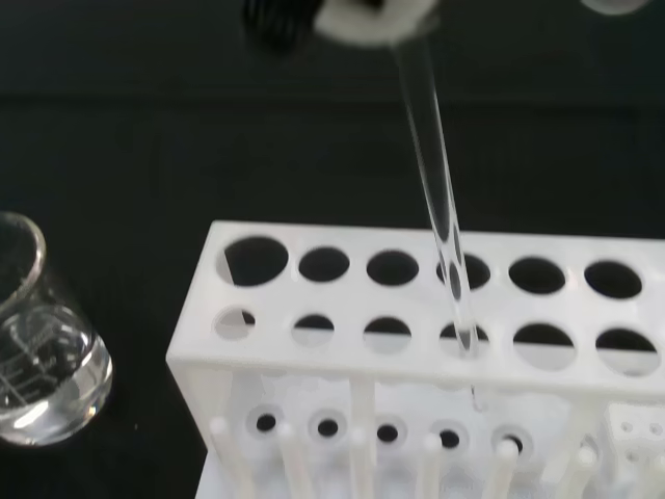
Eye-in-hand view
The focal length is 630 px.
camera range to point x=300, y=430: 30 centimetres.
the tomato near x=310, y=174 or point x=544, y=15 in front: Not found.
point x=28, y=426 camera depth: 30 centimetres.
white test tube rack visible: Yes.
